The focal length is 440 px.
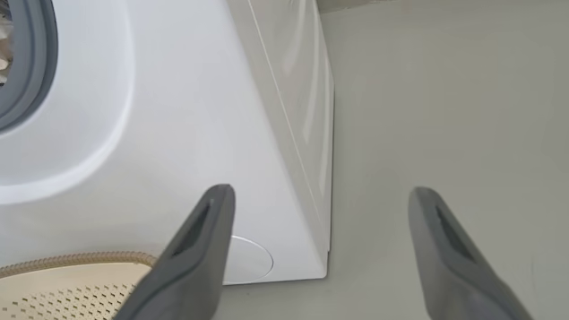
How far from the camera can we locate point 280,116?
37.7 centimetres

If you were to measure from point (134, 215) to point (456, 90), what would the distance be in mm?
506

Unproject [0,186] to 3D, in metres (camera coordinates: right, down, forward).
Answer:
(-0.291, 0.027, 0.468)

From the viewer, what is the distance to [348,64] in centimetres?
80.7

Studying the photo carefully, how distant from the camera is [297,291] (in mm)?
534

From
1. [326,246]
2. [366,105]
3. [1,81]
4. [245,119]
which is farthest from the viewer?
[366,105]

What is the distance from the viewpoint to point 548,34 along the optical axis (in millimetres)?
711

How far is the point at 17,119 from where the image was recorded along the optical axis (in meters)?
0.40

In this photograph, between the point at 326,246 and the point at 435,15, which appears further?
the point at 435,15

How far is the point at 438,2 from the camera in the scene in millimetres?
889

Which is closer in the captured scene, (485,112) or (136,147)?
(136,147)

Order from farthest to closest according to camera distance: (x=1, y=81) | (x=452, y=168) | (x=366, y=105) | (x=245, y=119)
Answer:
(x=366, y=105) > (x=452, y=168) > (x=1, y=81) > (x=245, y=119)

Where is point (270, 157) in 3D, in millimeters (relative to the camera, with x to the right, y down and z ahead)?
(-11, -2, 372)

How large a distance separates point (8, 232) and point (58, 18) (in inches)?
11.42

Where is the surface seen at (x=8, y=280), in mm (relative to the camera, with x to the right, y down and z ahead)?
(-308, 134, 515)

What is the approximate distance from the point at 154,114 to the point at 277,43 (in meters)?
0.12

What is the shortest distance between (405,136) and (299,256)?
0.883 ft

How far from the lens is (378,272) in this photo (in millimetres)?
519

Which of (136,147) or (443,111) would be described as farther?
(443,111)

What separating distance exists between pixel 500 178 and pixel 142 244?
43.7 centimetres

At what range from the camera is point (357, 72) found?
0.79 m

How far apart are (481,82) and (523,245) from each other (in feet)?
0.97

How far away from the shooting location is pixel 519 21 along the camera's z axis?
29.78 inches
